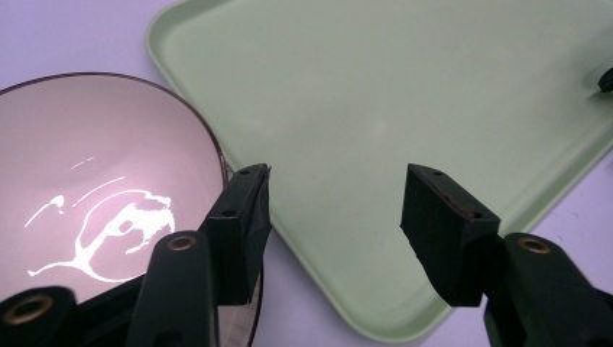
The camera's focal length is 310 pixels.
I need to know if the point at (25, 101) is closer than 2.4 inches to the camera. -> nope
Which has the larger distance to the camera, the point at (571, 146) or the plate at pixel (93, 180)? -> the point at (571, 146)
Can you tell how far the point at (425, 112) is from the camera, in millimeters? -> about 226 millimeters
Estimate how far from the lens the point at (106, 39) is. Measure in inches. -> about 8.6 inches
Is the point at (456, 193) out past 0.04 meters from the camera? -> yep
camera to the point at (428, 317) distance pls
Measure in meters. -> about 0.173 meters
